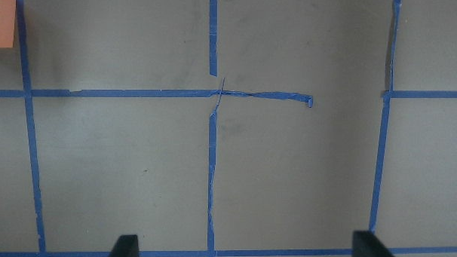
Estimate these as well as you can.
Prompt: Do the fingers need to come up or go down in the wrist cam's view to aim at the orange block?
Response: Up

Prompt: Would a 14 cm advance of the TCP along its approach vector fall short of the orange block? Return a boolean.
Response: True

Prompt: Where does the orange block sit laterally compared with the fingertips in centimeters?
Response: 27.3 cm to the left

